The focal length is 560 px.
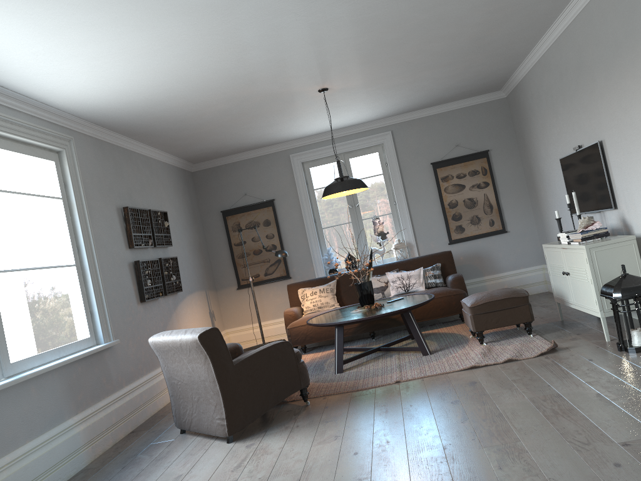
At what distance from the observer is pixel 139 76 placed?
4226 mm

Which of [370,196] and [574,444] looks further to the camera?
[370,196]

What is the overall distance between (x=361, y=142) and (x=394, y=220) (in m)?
1.16

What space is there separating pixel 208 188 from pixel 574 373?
220 inches

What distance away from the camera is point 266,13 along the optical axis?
11.9 ft

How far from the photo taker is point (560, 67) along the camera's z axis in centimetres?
537

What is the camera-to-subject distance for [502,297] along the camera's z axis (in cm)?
492

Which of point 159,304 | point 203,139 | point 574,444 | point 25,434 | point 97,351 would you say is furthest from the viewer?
point 203,139

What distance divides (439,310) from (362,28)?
10.8ft

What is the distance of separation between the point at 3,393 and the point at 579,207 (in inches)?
204

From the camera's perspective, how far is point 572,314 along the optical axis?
219 inches

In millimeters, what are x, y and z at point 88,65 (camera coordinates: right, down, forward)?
(-1605, -1186, 3841)

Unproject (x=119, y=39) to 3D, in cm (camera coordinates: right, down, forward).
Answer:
(-129, -126, 355)

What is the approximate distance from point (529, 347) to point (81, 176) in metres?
4.07

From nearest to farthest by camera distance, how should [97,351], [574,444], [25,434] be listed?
[574,444] < [25,434] < [97,351]

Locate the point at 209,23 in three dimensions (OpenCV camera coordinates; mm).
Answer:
(-720, -1383, 3599)

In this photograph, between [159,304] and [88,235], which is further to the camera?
[159,304]

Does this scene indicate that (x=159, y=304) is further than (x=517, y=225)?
No

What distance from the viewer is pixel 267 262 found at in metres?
7.77

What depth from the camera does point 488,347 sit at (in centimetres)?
480

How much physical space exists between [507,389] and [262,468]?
1652mm

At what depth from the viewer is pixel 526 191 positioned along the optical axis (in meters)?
7.42

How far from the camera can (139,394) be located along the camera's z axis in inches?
195
